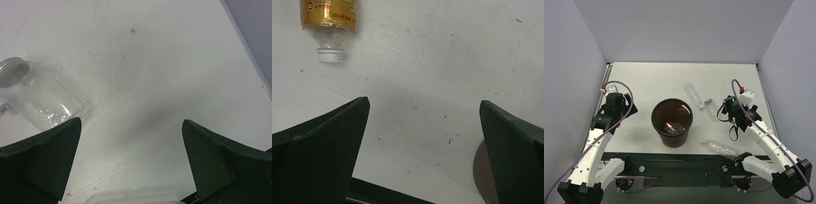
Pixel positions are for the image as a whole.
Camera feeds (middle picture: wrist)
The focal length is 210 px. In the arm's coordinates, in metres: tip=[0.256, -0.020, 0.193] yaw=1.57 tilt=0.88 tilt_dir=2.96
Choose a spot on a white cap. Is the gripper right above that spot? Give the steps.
White cap: pixel (330, 56)
Where the gripper would land: (403, 87)
Error right in the image ≈ -0.096 m
Error up in the image ≈ 0.043 m
Image right, in the arm's axes = (cos(yaw), sin(yaw)) = (cos(1.57), sin(1.57)) = (0.001, 1.000)
Image up, in the arm's axes = (-sin(yaw), cos(yaw)) = (-1.000, 0.001)
Move = error right · image right + error up · image up = -0.096 · (0.001, 1.000) + 0.043 · (-1.000, 0.001) = (-0.043, -0.096) m
New position = tip + move = (0.256, -0.020) + (-0.043, -0.096) = (0.213, -0.116) m
Distance to move = √((-0.043)² + (-0.096)²) = 0.105 m
Lined up (within 0.02 m)? 0.105 ≥ 0.02, so no
